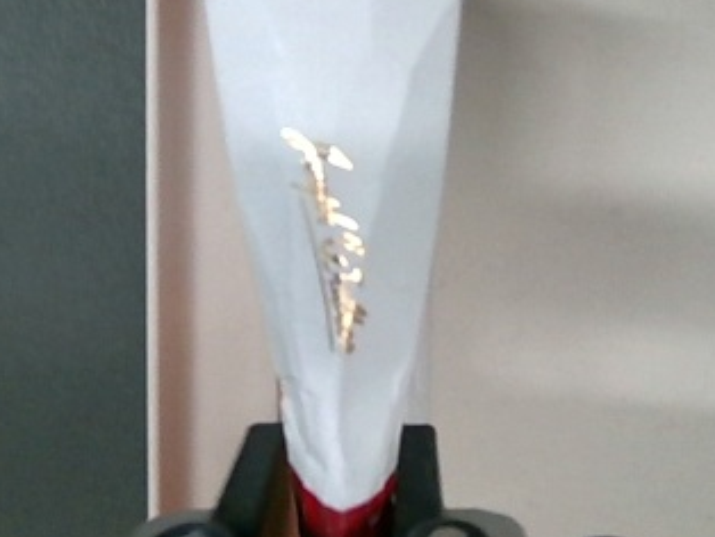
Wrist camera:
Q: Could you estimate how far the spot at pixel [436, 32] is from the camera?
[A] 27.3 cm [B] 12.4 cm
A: B
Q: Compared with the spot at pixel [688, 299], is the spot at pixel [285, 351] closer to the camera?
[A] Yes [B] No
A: A
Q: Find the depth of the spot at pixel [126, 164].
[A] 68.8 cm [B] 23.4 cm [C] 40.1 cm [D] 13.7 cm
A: B
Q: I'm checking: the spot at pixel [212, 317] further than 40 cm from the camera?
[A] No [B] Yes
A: A
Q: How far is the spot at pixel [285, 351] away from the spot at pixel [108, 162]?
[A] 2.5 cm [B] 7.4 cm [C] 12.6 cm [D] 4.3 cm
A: C
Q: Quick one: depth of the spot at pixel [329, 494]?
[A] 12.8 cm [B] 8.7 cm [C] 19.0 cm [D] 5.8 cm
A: A
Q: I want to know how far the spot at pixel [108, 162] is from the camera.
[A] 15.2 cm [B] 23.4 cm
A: B
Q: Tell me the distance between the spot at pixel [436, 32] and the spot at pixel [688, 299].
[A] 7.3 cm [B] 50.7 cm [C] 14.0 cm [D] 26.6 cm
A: C
